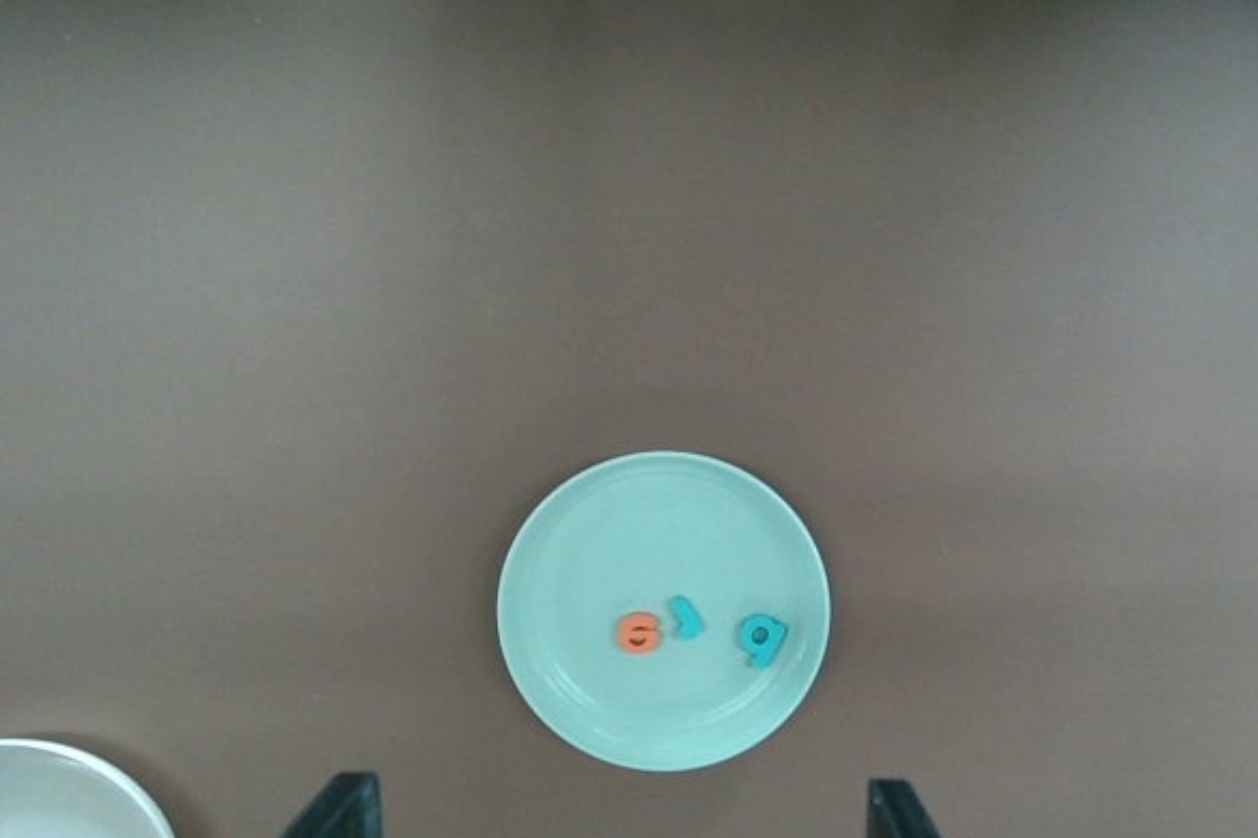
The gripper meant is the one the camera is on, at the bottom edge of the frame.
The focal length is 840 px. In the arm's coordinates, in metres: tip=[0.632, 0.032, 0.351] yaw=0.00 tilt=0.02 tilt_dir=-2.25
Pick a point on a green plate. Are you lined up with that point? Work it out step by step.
Green plate: pixel (638, 526)
Spot straight below the gripper: (672, 516)
Error right in the image ≈ -0.020 m
Error up in the image ≈ -0.006 m
Image right, in the arm's axes = (cos(yaw), sin(yaw)) = (cos(0.00), sin(0.00)) = (1.000, 0.000)
Image up, in the arm's axes = (-sin(yaw), cos(yaw)) = (0.000, 1.000)
Move = error right × image right + error up × image up = -0.020 × (1.000, 0.000) + (-0.006) × (0.000, 1.000) = (-0.020, -0.006) m
Goal = tip + move = (0.632, 0.032) + (-0.020, -0.006) = (0.612, 0.026) m
Distance to move = √((-0.020)² + (-0.006)²) = 0.021 m
Lined up (within 0.02 m)? 0.021 ≥ 0.02, so no
